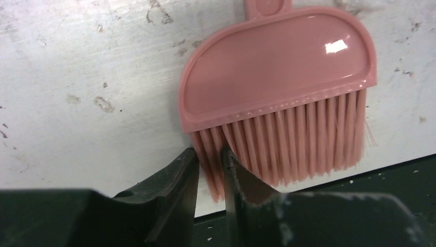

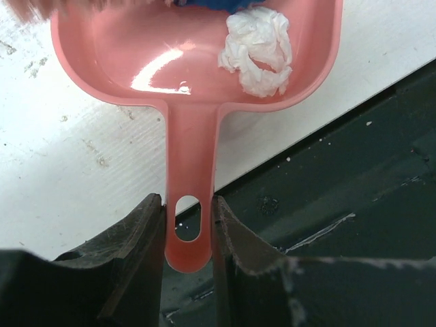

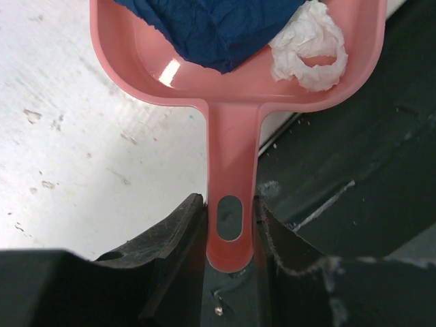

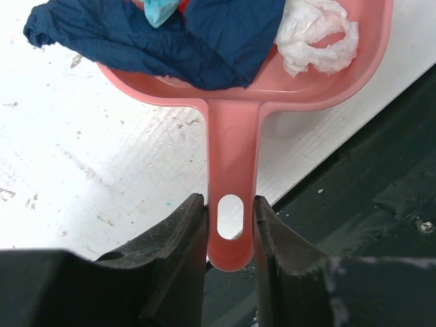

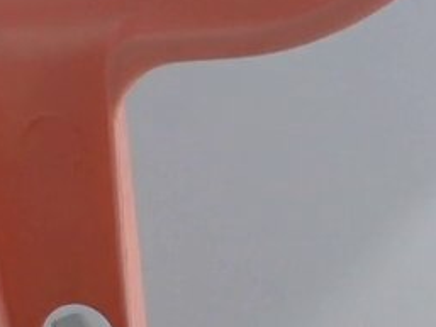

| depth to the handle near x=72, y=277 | 112 millimeters |
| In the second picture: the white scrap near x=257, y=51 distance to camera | 154 millimeters |
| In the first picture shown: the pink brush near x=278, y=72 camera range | 128 millimeters |
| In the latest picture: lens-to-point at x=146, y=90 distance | 961 millimeters |
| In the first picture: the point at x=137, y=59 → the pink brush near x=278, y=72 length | 80 millimeters |
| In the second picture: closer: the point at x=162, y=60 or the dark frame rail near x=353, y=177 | the point at x=162, y=60 |
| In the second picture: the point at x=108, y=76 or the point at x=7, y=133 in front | the point at x=108, y=76 |
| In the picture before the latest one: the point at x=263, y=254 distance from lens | 80 millimeters |
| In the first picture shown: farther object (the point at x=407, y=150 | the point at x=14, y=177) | the point at x=407, y=150 |
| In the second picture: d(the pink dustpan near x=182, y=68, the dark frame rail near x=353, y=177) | 139 millimeters |
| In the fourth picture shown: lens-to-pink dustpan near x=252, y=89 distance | 155 millimeters |
